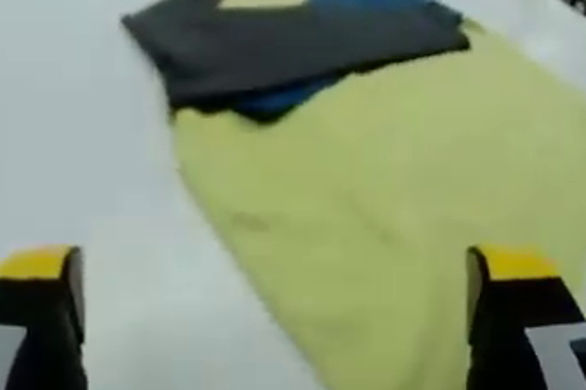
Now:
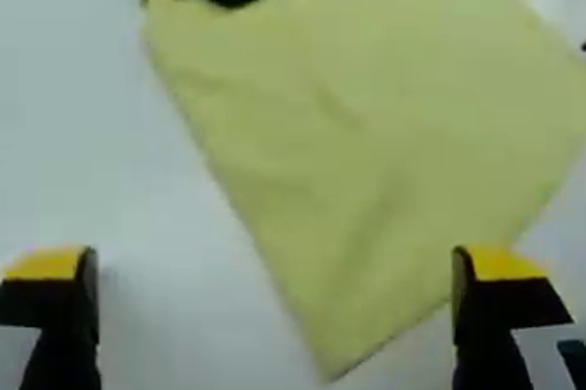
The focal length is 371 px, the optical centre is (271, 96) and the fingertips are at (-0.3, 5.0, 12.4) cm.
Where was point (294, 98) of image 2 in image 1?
[339, 228]
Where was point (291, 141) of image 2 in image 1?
[343, 278]
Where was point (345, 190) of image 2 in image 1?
[397, 319]
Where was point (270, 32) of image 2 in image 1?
[305, 147]
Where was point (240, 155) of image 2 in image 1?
[297, 299]
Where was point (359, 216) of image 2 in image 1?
[411, 341]
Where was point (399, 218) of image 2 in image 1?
[447, 332]
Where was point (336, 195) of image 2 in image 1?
[389, 326]
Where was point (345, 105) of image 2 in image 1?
[386, 223]
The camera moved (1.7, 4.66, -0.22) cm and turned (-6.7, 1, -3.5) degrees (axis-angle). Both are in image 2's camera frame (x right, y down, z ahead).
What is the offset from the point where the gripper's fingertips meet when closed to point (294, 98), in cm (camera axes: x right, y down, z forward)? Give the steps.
In image 1: (339, 228)
Lens distortion: too large to triangulate
Depth by eye ≈ 18.3 cm
Right of the camera = (x − centre x) × depth / focal length = (294 − 271) × 18.3 / 371 = 1.1 cm
Down from the camera = (y − centre y) × depth / focal length = (98 − 96) × 18.3 / 371 = 0.1 cm
Offset = (right, down, depth) − fingertips = (1.1, 0.1, 18.3) − (-0.3, 5.0, 12.4) = (1.4, -4.9, 5.9) cm
Between the fingers? no
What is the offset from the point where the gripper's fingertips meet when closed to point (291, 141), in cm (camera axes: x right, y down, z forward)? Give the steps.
In image 1: (343, 278)
Lens distortion: too large to triangulate
Depth by eye ≈ 16.5 cm
Right of the camera = (x − centre x) × depth / focal length = (291 − 271) × 16.5 / 371 = 0.9 cm
Down from the camera = (y − centre y) × depth / focal length = (141 − 96) × 16.5 / 371 = 2.0 cm
Offset = (right, down, depth) − fingertips = (0.9, 2.0, 16.5) − (-0.3, 5.0, 12.4) = (1.2, -3.0, 4.1) cm
Between the fingers? no
